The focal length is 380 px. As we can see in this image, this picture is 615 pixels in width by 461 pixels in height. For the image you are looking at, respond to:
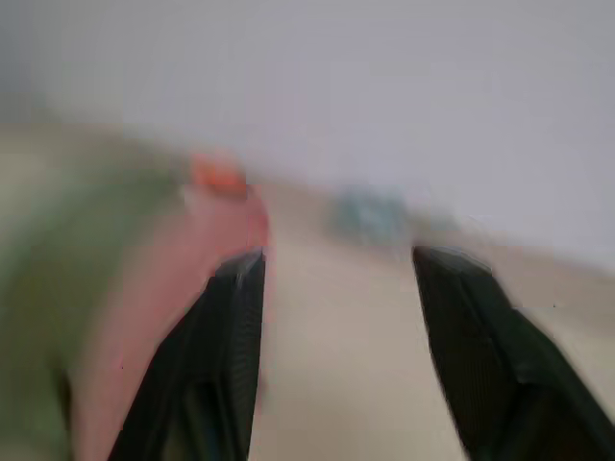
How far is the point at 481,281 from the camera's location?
7.3 cm

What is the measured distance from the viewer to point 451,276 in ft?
0.25

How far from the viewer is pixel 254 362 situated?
81mm

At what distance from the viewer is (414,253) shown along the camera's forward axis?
10.5 centimetres

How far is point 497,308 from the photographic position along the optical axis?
0.217ft

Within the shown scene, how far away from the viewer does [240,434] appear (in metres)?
0.07

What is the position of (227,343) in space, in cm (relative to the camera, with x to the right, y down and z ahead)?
(-1.3, 1.9, 6.3)

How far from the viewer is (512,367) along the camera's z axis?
61 millimetres

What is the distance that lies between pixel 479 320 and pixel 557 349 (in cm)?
1.3

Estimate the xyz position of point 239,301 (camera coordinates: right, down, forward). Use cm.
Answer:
(-1.2, 1.4, 7.3)

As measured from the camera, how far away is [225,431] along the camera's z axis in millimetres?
66

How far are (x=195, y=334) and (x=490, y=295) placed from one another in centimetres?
5.4

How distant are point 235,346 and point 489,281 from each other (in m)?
0.05

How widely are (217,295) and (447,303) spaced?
0.152 ft

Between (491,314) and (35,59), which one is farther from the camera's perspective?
(35,59)

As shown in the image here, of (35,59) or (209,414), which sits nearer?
(209,414)

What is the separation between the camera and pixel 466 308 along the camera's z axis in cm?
6.9

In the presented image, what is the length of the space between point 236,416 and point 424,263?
0.06m

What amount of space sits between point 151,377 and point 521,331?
6.2 cm

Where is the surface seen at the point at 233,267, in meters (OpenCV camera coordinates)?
(-0.015, 0.008, 0.085)
